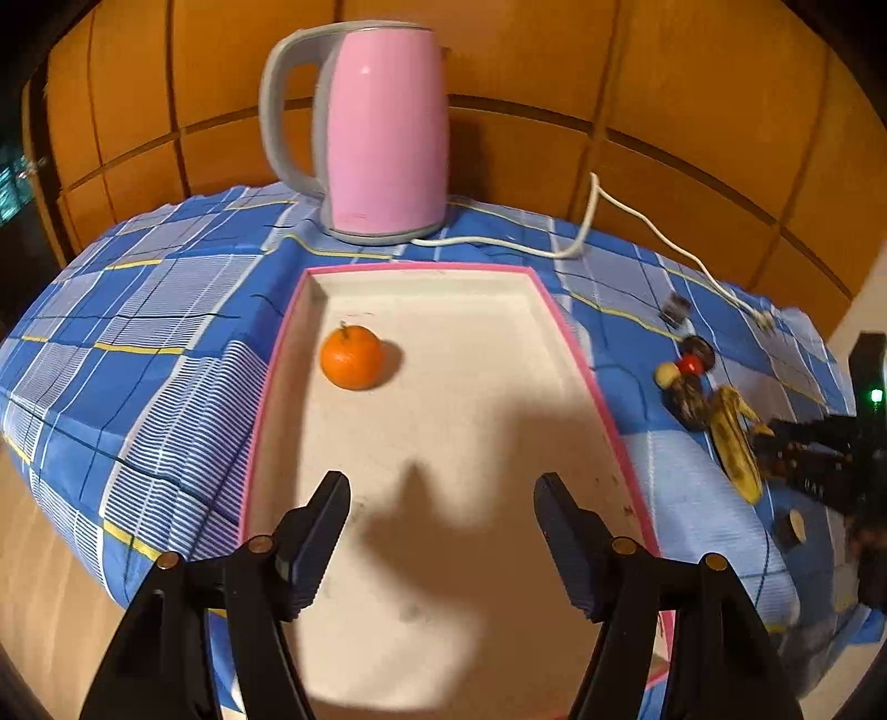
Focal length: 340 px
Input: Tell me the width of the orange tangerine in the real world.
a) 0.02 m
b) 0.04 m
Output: b) 0.04 m
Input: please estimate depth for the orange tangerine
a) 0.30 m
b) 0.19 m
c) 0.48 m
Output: b) 0.19 m
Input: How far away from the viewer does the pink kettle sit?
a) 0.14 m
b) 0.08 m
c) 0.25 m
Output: c) 0.25 m
